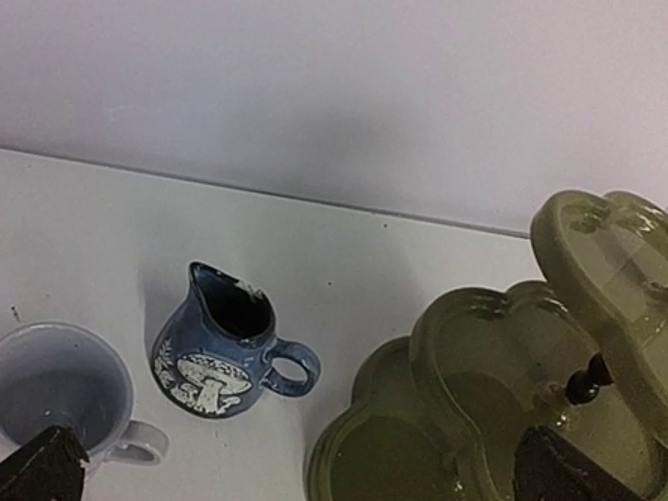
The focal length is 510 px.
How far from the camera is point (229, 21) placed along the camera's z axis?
0.429 meters

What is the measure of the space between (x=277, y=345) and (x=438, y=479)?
19.4 cm

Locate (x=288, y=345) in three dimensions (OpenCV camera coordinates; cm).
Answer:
(-3.1, 6.6, 35.1)

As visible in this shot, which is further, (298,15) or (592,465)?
(298,15)

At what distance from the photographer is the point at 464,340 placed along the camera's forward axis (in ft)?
1.160

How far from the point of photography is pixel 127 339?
38.3cm

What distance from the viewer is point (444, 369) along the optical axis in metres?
0.328

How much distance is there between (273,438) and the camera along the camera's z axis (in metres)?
0.382

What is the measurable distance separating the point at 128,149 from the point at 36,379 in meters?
0.308

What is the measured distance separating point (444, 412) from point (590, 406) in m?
0.142

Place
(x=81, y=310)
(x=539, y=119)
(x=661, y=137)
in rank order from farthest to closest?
1. (x=661, y=137)
2. (x=539, y=119)
3. (x=81, y=310)

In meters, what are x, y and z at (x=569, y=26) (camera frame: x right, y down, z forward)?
(0.276, -0.250, 0.506)

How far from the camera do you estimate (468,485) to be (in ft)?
0.878

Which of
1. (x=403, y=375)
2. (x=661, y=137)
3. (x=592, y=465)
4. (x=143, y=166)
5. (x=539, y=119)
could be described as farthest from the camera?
(x=661, y=137)

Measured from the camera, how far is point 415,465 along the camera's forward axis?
41.1 cm

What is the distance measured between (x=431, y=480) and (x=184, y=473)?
0.205 metres

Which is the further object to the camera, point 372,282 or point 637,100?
point 637,100

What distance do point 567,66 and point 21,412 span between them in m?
0.641

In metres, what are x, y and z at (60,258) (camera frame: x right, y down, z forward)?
(-0.236, 0.011, 0.401)

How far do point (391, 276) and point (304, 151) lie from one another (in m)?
0.171

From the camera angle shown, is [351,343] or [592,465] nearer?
[592,465]

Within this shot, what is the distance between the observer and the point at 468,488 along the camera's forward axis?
0.875 ft

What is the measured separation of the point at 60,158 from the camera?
48.2cm
